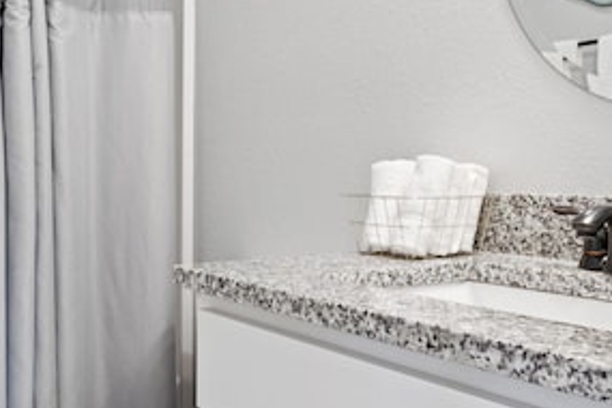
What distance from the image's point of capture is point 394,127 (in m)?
1.41

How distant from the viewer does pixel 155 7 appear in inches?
67.7

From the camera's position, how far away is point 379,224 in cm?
120

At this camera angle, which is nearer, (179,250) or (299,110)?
(299,110)

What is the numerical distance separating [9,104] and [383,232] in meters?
0.90

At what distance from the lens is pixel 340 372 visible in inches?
29.1

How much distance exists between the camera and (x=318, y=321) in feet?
2.51

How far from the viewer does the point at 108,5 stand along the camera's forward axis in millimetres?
1666

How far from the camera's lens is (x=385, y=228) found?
118 centimetres

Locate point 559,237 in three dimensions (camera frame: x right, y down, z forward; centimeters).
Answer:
(38, 5, 115)

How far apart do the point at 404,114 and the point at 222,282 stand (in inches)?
25.3

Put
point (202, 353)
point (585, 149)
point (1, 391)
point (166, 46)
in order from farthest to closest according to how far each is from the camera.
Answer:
point (166, 46), point (1, 391), point (585, 149), point (202, 353)

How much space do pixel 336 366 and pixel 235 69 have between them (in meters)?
1.22

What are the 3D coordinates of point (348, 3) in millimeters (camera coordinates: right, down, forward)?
(83, -437, 1495)

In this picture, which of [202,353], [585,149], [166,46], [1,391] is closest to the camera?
[202,353]

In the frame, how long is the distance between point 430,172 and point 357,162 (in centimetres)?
33

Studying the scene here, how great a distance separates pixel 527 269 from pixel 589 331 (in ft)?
1.26

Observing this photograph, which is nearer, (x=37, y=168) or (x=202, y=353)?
(x=202, y=353)

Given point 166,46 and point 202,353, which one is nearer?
point 202,353

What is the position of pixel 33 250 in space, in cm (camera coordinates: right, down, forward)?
(-65, 11, 150)

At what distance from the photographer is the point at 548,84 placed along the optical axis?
119cm

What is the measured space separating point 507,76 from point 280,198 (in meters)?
0.64

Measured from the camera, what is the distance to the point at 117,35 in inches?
65.7
